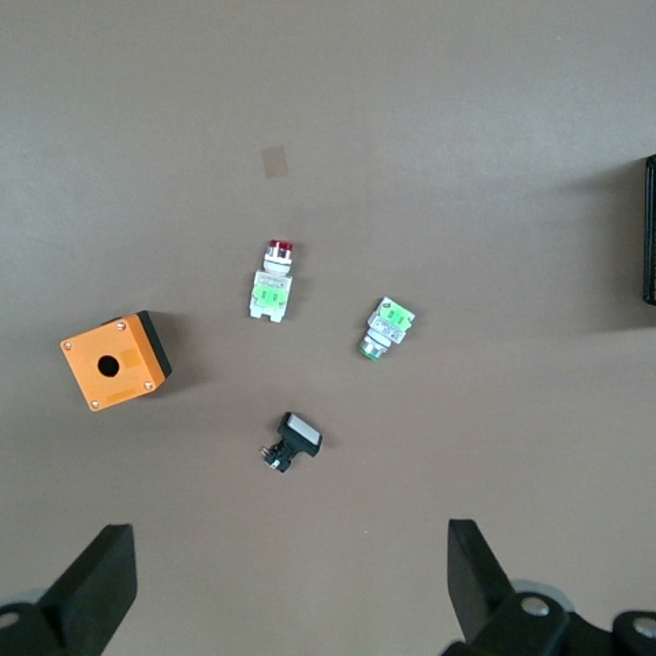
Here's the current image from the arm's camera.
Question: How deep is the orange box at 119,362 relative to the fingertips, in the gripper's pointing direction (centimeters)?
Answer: 35.5 centimeters

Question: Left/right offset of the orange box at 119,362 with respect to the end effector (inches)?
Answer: left: 7.7 inches

